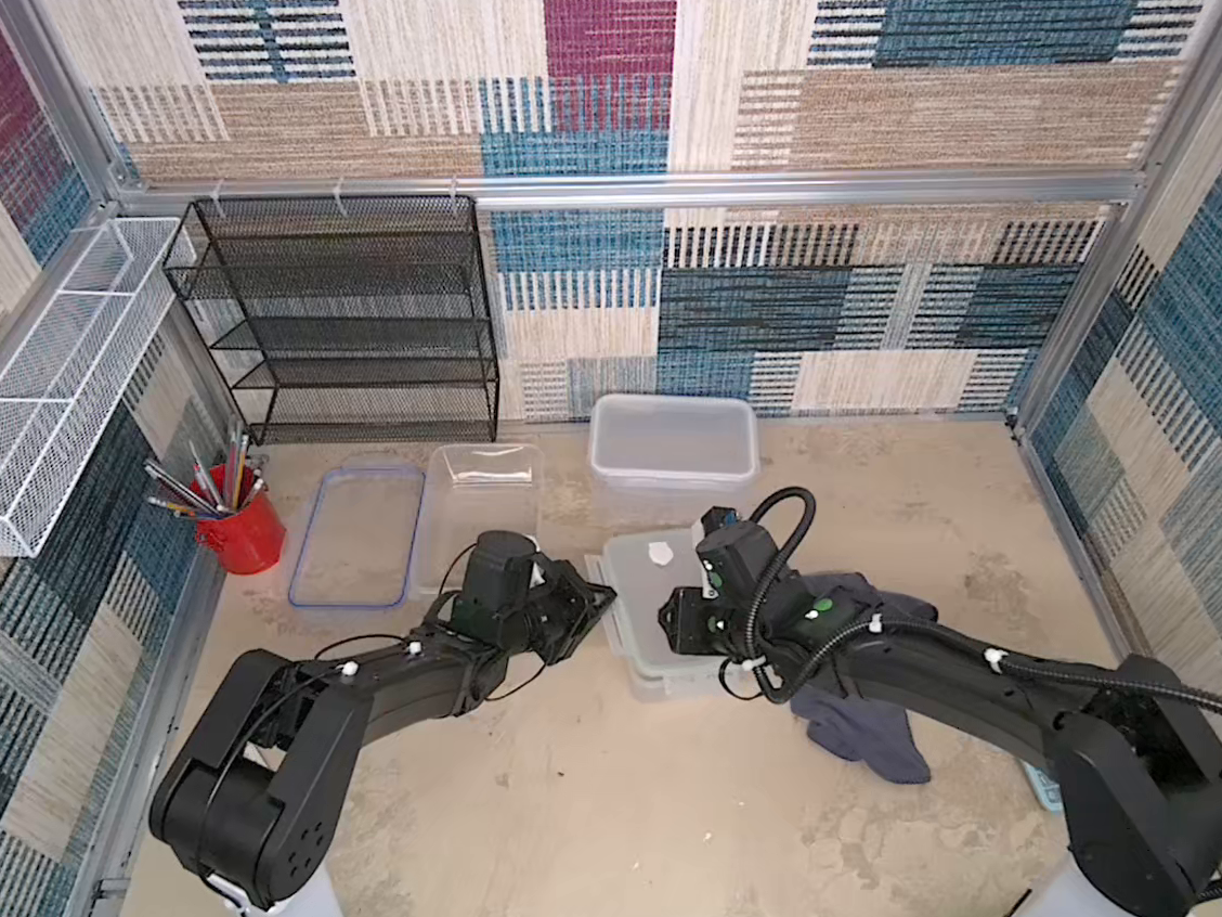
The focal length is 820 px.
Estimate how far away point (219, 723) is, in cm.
50.3
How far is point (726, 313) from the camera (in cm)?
113.0
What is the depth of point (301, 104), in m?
0.882
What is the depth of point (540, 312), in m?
1.114
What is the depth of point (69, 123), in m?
0.862
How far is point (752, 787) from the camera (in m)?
0.895
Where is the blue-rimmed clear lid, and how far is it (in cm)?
(355, 552), 111.5 cm
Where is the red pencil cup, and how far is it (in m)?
(248, 541), 1.030 m
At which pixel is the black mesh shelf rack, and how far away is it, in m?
(329, 317), 1.112 m
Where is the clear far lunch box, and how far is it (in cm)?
(657, 456), 105.1 cm
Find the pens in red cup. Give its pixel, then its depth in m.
(241, 475), 1.030 m
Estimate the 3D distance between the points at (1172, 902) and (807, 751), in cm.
47.2
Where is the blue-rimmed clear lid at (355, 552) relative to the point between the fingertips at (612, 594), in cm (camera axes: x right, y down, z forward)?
-34.6, -3.8, 17.9
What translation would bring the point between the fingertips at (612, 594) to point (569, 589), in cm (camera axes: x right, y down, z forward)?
-4.6, -1.6, -9.6
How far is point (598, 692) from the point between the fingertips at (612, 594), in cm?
12.3
